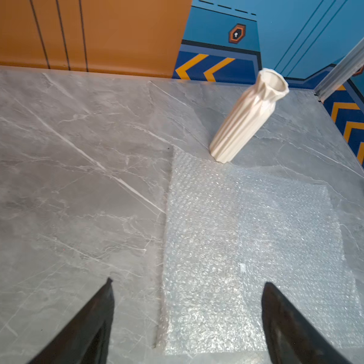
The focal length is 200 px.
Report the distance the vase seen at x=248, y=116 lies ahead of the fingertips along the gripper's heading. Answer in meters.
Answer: 0.283
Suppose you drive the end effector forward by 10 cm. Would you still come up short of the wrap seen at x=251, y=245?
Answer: yes
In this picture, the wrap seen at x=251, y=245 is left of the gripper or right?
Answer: right
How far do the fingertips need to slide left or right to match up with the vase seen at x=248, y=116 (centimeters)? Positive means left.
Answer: -9.6
